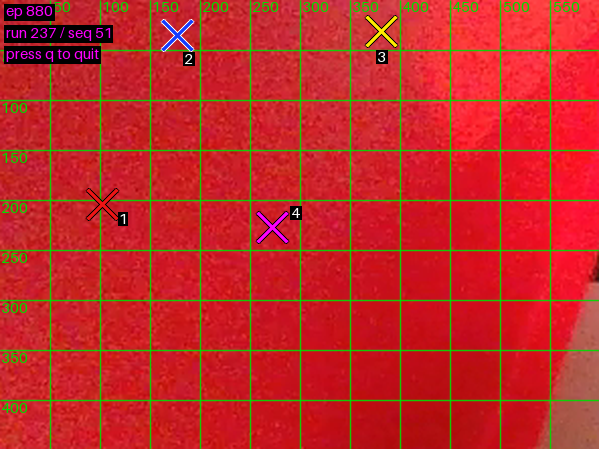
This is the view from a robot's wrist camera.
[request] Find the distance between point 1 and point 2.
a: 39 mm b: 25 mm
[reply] b
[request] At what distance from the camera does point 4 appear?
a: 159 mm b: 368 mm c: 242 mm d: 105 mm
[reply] d
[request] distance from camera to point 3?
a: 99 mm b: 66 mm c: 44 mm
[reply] a
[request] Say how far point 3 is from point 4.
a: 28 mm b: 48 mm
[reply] a
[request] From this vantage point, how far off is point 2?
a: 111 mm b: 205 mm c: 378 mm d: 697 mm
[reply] a
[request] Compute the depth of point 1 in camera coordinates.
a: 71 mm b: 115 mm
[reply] b
